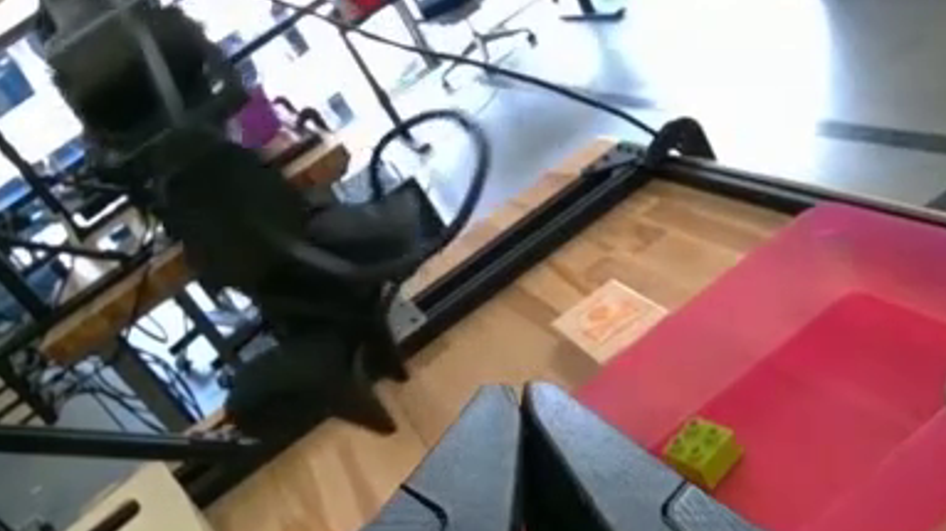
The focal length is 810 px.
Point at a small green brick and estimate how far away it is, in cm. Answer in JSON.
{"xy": [702, 453], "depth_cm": 47.5}
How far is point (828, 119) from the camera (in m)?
2.66
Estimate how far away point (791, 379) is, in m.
0.51
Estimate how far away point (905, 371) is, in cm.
47.0
